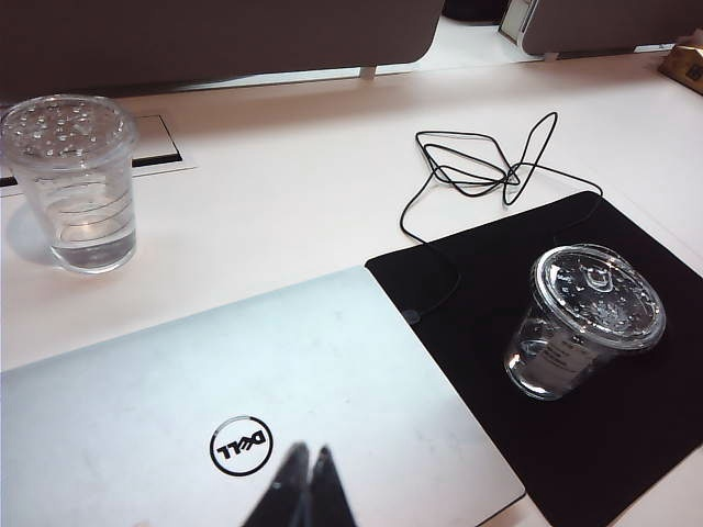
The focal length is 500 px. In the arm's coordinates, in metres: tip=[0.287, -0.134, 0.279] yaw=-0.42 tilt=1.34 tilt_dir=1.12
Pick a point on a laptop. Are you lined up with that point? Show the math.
Laptop: pixel (169, 423)
Where the gripper would land if lowered vertically: below the picture
Error right in the picture ~ -0.089 m
Error up in the picture ~ 0.130 m
Picture right, in the arm's axes = (cos(yaw), sin(yaw)) = (cos(-0.42), sin(-0.42)) = (0.913, -0.408)
Picture up, in the arm's axes = (-sin(yaw), cos(yaw)) = (0.408, 0.913)
Move = error right * picture right + error up * picture up = -0.089 * (0.913, -0.408) + 0.130 * (0.408, 0.913) = (-0.028, 0.155) m
New position = tip + move = (0.287, -0.134) + (-0.028, 0.155) = (0.259, 0.021) m
Distance to move = sqrt((-0.028)**2 + 0.155**2) = 0.158 m
Lined up (within 0.02 m)? 0.158 >= 0.02, so no
